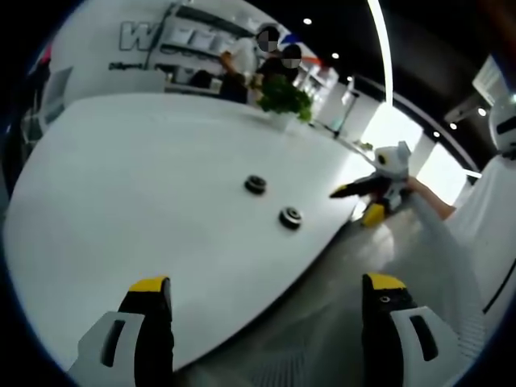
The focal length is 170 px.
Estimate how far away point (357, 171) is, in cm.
98.9
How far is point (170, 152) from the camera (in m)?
0.325
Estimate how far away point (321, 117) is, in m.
4.645
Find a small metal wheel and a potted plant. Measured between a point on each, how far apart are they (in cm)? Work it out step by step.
Small metal wheel: at (291, 218), depth ≈ 28.8 cm
Potted plant: at (284, 100), depth ≈ 80.0 cm
Gap in the image plane ≈ 55.7 cm
Depth gap = 80.0 - 28.8 = 51.2 cm
Total distance = √(gap in the image plane² + depth gap²) = √(55.7² + 51.2²) = 75.7 cm
